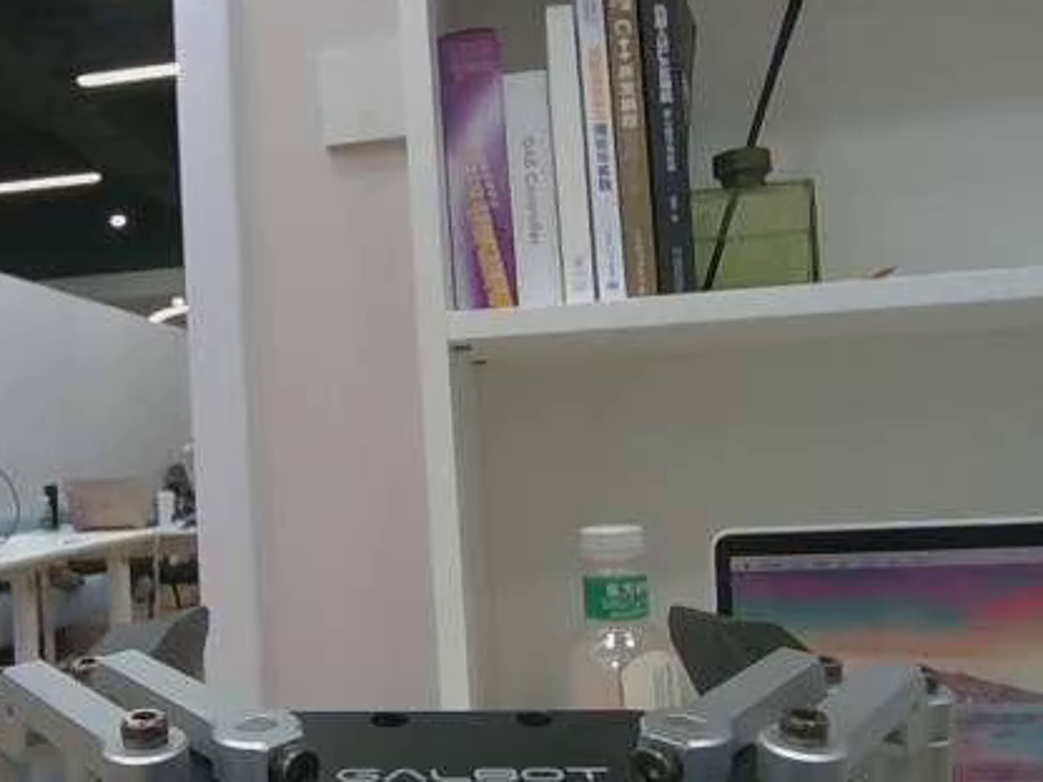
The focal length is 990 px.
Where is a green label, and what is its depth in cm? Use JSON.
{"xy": [618, 597], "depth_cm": 61.4}
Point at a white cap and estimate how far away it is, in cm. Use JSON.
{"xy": [618, 542], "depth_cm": 61.9}
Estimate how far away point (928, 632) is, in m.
0.46
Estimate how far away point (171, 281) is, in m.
6.87
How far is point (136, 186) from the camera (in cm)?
715.1
